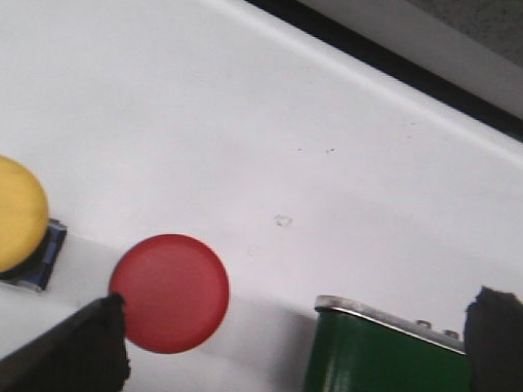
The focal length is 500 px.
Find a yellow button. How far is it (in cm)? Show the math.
Pixel: (7, 197)
Edge pixels: (9, 159), (9, 268)
Apparent size = 268 − 159 = 109 px
True size ≈ 3.3 cm
Depth = focal length × true size ÷ apparent size = 500 × 3.3 ÷ 109 = 15.1 cm
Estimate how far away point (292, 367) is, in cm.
24.6
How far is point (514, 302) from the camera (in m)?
0.093
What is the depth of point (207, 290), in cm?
16.7
